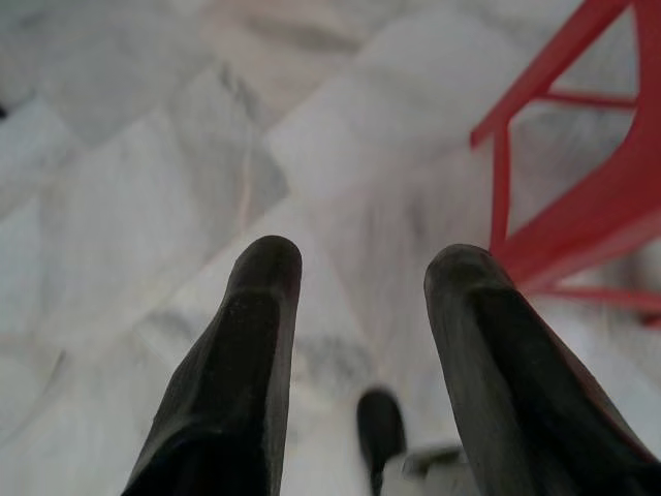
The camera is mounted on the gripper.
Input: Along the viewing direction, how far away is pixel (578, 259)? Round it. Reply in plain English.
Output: The range from the camera to pixel (578, 259) is 43 cm.
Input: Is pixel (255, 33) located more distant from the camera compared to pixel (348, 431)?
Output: Yep
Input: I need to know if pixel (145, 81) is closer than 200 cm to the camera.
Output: Yep
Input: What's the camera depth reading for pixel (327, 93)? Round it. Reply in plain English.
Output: Relative to the camera, pixel (327, 93) sits at a depth of 82 cm.
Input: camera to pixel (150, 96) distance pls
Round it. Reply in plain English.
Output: Measured from the camera, pixel (150, 96) is 83 cm away.
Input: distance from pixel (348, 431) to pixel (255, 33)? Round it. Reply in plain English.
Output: As the crow flies, pixel (348, 431) to pixel (255, 33) is 77 cm.
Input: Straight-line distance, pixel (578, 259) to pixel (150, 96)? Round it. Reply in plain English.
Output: From pixel (578, 259) to pixel (150, 96) it is 80 cm.
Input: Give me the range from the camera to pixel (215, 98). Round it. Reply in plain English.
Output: In this image, the depth of pixel (215, 98) is roughly 82 cm.
